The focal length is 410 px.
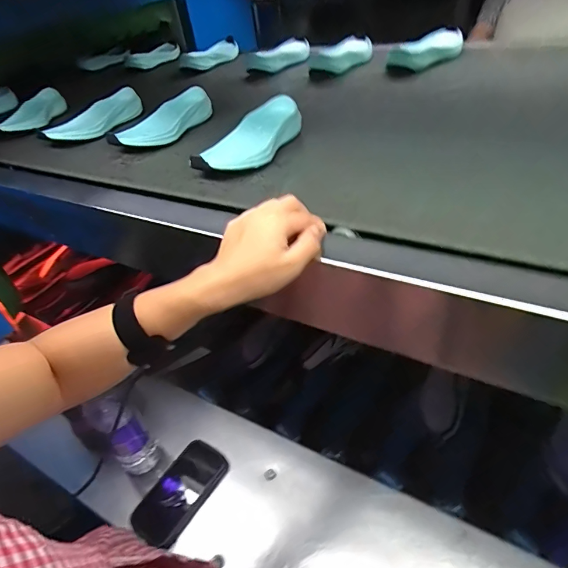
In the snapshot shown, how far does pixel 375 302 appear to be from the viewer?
73.3 centimetres

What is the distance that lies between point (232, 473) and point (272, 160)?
0.49 metres

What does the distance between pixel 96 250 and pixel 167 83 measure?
1.751ft

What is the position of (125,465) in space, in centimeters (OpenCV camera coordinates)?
(-26.0, 29.7, 67.1)

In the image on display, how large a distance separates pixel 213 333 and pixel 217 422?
7.14 inches

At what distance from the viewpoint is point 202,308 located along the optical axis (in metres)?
0.35

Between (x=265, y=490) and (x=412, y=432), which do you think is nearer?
(x=265, y=490)

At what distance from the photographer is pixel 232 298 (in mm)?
350

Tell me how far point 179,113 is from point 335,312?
430 mm

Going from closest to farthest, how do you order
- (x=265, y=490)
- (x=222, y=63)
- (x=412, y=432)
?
(x=265, y=490) → (x=412, y=432) → (x=222, y=63)

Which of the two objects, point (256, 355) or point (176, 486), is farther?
point (256, 355)

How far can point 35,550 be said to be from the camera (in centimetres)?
23.7

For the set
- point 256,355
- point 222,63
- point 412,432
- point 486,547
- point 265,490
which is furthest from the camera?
point 222,63

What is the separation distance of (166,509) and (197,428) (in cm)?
13.7

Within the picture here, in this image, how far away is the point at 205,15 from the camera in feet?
3.28

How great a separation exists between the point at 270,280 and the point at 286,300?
34.8 cm

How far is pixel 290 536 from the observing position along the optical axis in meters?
0.59

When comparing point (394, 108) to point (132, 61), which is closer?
point (394, 108)

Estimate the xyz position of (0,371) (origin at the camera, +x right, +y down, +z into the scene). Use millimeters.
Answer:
(-206, 64, 299)

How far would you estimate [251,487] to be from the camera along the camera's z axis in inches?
25.25

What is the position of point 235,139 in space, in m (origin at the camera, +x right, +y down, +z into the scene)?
(-0.067, -0.202, 0.573)

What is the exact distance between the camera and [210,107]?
707 mm

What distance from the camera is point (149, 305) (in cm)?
35.4
